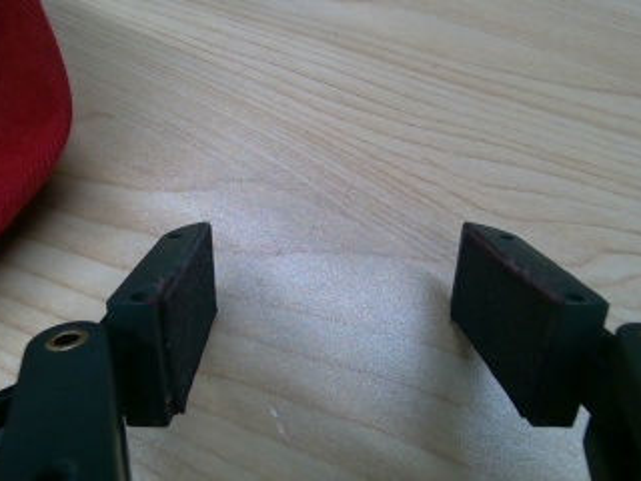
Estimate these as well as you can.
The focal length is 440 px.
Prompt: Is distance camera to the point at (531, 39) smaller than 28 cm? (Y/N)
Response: Y

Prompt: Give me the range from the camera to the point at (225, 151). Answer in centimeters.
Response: The depth is 13.7 cm.

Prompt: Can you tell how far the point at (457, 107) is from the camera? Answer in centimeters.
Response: It's about 14.9 cm away.

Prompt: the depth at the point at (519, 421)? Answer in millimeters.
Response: Close to 105 mm.

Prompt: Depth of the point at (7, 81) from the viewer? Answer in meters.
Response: I'd estimate 0.132 m.

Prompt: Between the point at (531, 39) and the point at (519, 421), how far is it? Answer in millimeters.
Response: Roughly 137 mm.

